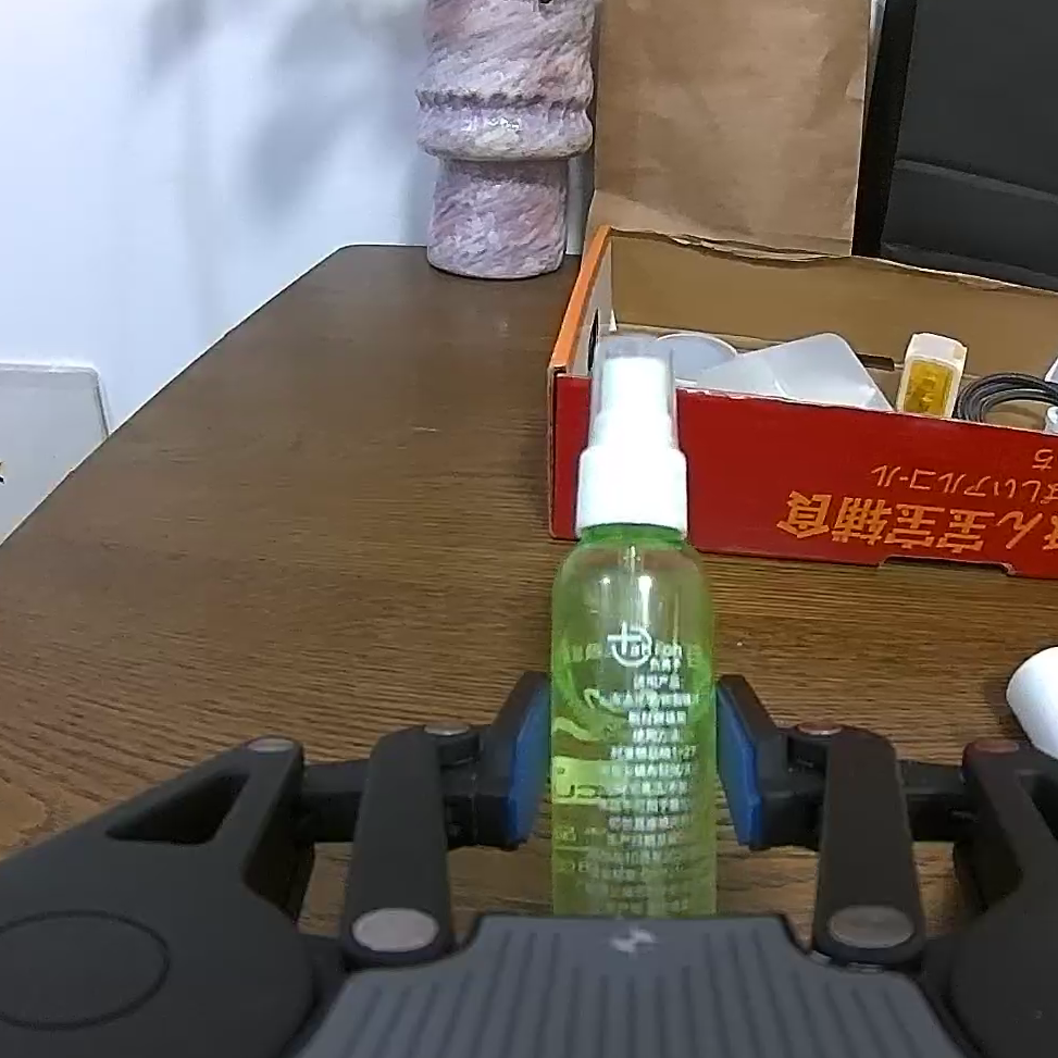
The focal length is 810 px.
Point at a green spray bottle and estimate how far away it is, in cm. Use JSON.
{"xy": [633, 693], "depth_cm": 13.2}
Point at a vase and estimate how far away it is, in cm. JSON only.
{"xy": [506, 116], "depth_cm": 50.9}
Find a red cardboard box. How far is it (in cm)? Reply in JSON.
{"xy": [924, 502], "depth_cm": 29.4}
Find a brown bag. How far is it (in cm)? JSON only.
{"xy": [734, 106], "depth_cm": 55.0}
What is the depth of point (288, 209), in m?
0.671
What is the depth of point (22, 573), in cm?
25.9
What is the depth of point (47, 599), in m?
0.249
